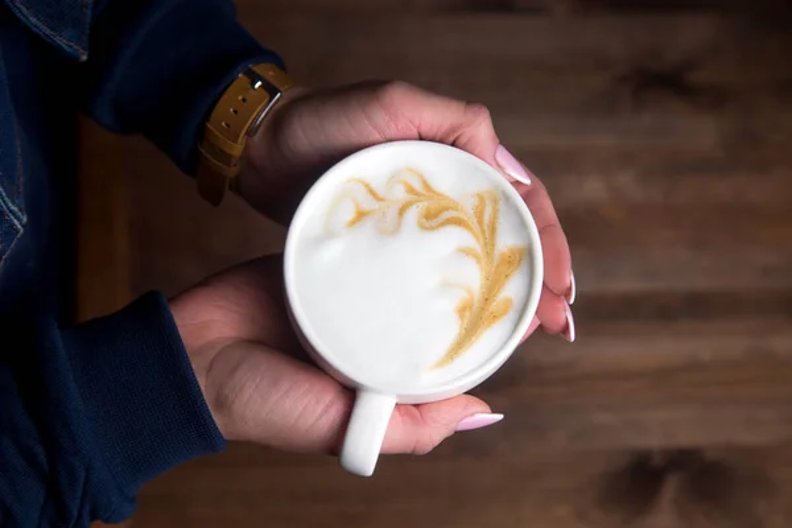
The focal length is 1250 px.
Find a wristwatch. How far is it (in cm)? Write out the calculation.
Position in the image: (235, 127)
Opposite edges: (201, 196), (268, 65)
Span in the image = √((268 − 201)² + (196 − 65)²) = 147 px
Actual span ≈ 6.0 cm
Depth = focal length × actual span / span in the image = 1250 × 6.0 / 147 = 51.0 cm
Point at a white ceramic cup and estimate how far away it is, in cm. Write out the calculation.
Position in the image: (366, 390)
Opposite edges: (363, 474), (434, 144)
Span in the image = √((434 − 363)² + (474 − 144)²) = 338 px
Actual span ≈ 11.9 cm
Depth = focal length × actual span / span in the image = 1250 × 11.9 / 338 = 44.0 cm
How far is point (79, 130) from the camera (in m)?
0.613
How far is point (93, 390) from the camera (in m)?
0.469
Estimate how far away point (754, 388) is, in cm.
64.1
